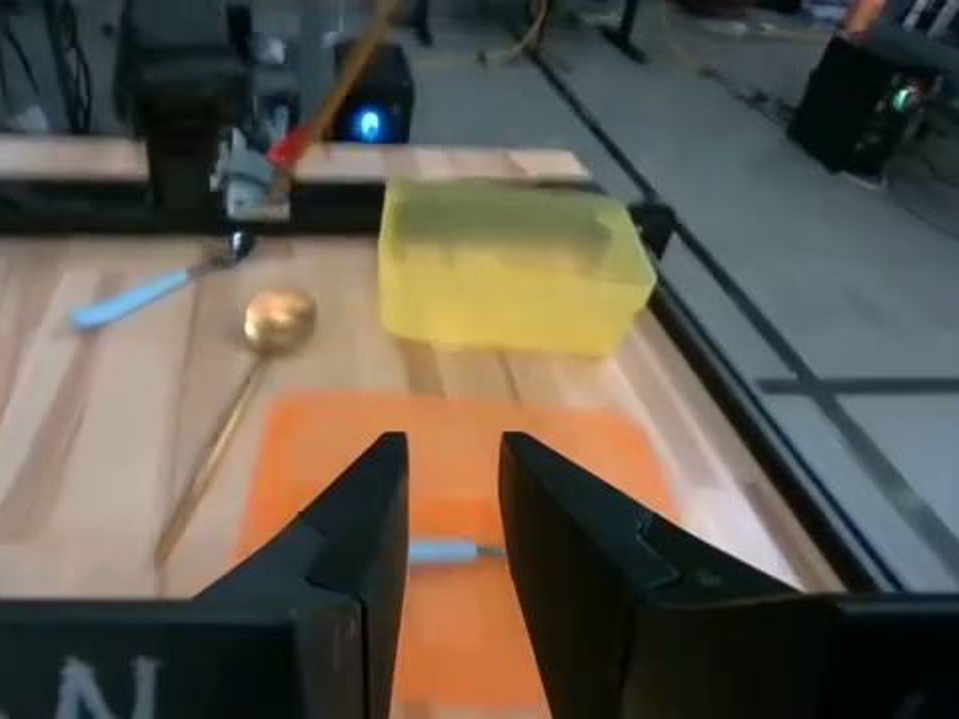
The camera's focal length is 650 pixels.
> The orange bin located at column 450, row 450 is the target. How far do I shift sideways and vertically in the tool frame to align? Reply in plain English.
It's 0.013 m to the right and 0.118 m down in the gripper's frame.
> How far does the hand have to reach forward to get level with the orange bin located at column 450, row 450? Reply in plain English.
Approximately 0.218 m.
